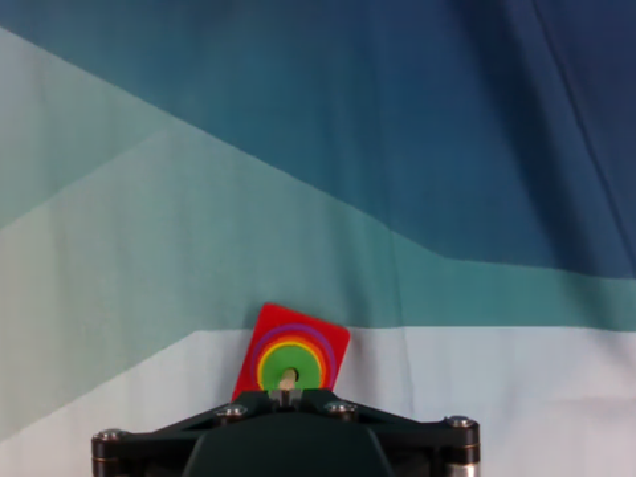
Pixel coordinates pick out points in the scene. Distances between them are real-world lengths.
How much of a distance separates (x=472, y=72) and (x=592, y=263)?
143 mm

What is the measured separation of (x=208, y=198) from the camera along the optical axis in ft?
1.26

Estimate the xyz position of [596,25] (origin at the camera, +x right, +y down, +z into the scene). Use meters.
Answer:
(0.176, -0.134, 0.390)

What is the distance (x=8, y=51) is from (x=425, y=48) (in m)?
0.27

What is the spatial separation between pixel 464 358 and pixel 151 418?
20.5 centimetres

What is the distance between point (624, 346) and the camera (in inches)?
15.39

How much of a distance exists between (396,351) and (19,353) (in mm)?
244

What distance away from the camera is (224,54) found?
38.5cm

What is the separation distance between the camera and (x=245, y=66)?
0.39 meters

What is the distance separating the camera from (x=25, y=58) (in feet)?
1.25

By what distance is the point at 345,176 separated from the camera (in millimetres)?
387

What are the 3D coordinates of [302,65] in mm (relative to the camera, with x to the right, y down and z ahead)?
(-10, -111, 387)

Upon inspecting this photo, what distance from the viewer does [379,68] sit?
0.39m

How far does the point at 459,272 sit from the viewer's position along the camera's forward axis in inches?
15.29

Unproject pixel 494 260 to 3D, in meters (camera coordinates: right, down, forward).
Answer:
(0.113, 0.014, 0.389)

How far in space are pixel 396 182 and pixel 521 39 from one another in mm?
119

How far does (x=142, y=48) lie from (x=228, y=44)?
56 mm

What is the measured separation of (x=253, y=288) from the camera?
384 millimetres
